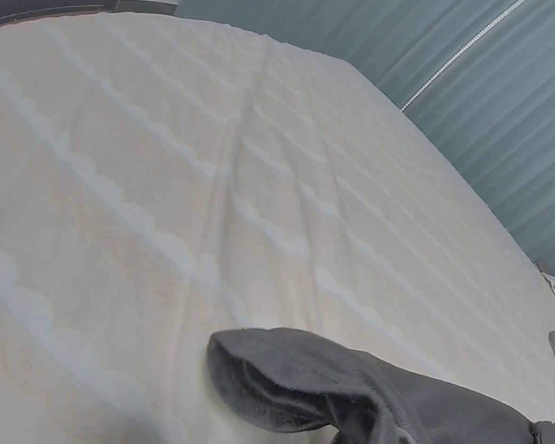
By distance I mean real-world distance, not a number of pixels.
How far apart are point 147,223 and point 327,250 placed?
0.139 m

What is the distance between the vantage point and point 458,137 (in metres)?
1.302

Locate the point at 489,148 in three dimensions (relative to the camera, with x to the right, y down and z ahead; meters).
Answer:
(1.094, -0.470, 1.231)

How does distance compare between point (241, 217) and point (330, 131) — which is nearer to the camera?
point (241, 217)

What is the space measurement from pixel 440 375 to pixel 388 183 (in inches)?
11.91

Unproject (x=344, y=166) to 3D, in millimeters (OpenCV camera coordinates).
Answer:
(84, -75, 368)

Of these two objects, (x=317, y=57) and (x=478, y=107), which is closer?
(x=317, y=57)

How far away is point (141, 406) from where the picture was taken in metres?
0.100

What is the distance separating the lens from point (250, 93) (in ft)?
1.175

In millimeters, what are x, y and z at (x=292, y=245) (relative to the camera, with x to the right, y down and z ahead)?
(11, 18, 216)

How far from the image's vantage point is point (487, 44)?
1.053m

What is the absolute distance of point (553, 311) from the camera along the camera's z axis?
2.220 ft

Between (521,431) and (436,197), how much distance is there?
0.487 metres

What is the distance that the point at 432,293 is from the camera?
281 mm

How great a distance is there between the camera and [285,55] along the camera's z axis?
0.623m

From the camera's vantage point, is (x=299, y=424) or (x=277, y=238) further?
(x=277, y=238)

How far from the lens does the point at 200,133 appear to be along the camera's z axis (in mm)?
248

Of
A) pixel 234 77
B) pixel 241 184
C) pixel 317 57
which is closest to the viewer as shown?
pixel 241 184

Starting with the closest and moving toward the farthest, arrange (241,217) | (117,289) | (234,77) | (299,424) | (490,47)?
1. (299,424)
2. (117,289)
3. (241,217)
4. (234,77)
5. (490,47)

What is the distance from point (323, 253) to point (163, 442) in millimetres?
173

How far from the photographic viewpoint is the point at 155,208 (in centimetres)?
17.4

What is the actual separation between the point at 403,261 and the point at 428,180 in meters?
0.409

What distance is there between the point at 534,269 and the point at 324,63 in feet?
4.153
